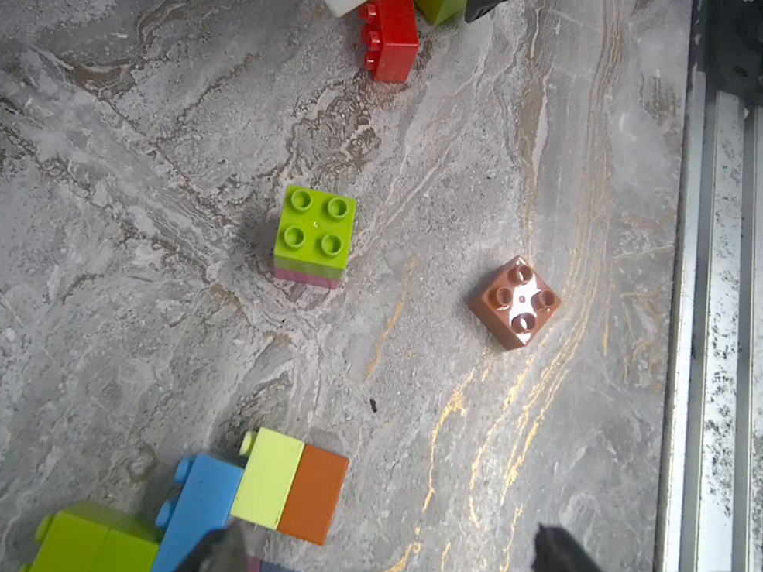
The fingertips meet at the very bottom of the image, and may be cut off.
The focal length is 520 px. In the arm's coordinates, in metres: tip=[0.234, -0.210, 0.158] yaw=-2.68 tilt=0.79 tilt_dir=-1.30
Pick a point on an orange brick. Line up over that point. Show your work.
Orange brick: at (311, 505)
Spot straight below the gripper: (334, 494)
Offset right in the image: about -0.009 m
Offset up in the image: about -0.004 m
Image right, in the arm's axes = (cos(yaw), sin(yaw)) = (cos(-2.68), sin(-2.68)) = (-0.895, -0.445)
Image up, in the arm's axes = (-sin(yaw), cos(yaw)) = (0.445, -0.895)
Move = offset right * image right + offset up * image up = -0.009 * (-0.895, -0.445) + (-0.004) * (0.445, -0.895) = (0.006, 0.008) m
Goal = tip + move = (0.234, -0.210) + (0.006, 0.008) = (0.240, -0.202) m
Distance to move = sqrt(0.006^2 + 0.008^2) = 0.010 m
Lined up already (within 0.02 m)? 0.010 < 0.02, so yes
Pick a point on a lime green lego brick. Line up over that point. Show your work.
Lime green lego brick: at (269, 450)
Spot straight below the gripper: (334, 494)
Offset right in the image: about -0.026 m
Offset up in the image: about 0.015 m
Image right, in the arm's axes = (cos(yaw), sin(yaw)) = (cos(-2.68), sin(-2.68)) = (-0.895, -0.445)
Image up, in the arm's axes = (-sin(yaw), cos(yaw)) = (0.445, -0.895)
Move = offset right * image right + offset up * image up = -0.026 * (-0.895, -0.445) + 0.015 * (0.445, -0.895) = (0.030, -0.002) m
Goal = tip + move = (0.234, -0.210) + (0.030, -0.002) = (0.264, -0.212) m
Distance to move = sqrt(0.030^2 + (-0.002)^2) = 0.030 m
Lined up already (within 0.02 m)? 0.030 >= 0.02, so no
